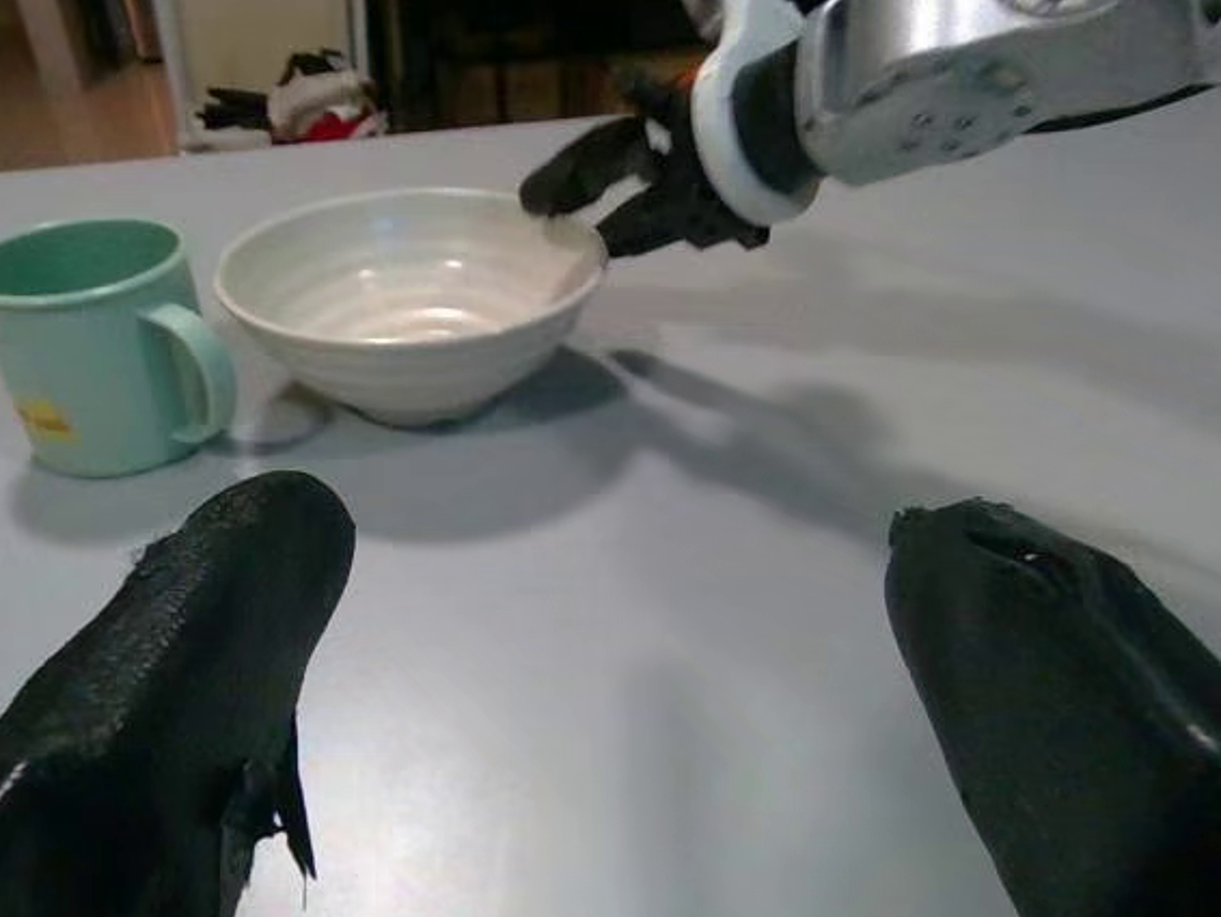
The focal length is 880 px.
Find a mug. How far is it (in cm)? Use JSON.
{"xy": [91, 341], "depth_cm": 30.1}
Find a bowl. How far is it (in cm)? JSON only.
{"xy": [406, 298], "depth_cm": 41.0}
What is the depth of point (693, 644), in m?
0.27
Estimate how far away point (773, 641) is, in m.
0.27
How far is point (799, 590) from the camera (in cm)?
28.8
